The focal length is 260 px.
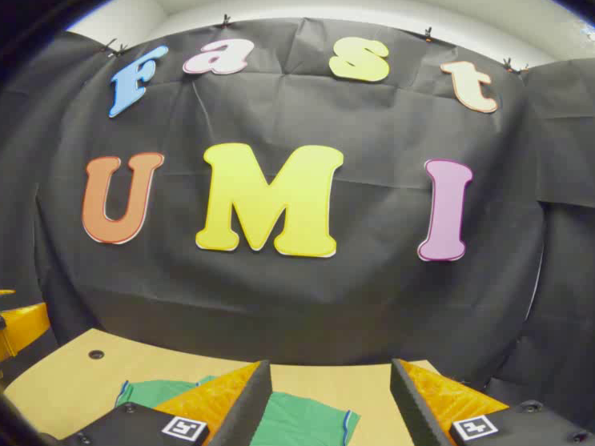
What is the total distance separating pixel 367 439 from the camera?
30.2 cm

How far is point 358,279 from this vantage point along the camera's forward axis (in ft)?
2.02

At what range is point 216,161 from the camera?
2.145ft

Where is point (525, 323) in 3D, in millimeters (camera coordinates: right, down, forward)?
(761, 355, 542)

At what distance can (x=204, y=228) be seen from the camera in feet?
2.08

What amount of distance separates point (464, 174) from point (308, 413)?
802mm

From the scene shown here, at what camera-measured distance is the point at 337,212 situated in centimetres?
63.5

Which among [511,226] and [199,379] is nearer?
[199,379]

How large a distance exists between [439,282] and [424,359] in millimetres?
292

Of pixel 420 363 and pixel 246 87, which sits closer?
pixel 420 363

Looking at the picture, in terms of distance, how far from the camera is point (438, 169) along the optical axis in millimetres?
624

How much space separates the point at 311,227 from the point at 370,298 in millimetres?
255

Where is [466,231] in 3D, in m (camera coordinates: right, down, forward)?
(0.470, 0.015, 0.611)

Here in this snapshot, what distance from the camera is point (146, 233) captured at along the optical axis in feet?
2.04

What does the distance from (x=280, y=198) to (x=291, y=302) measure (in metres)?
0.29

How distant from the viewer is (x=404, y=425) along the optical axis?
330 millimetres

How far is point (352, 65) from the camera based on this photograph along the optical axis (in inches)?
27.01

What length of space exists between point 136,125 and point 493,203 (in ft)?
3.75

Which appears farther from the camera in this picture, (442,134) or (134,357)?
(442,134)

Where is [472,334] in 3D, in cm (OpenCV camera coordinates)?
(54.5, 38.3, 59.6)

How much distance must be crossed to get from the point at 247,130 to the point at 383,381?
33.14 inches
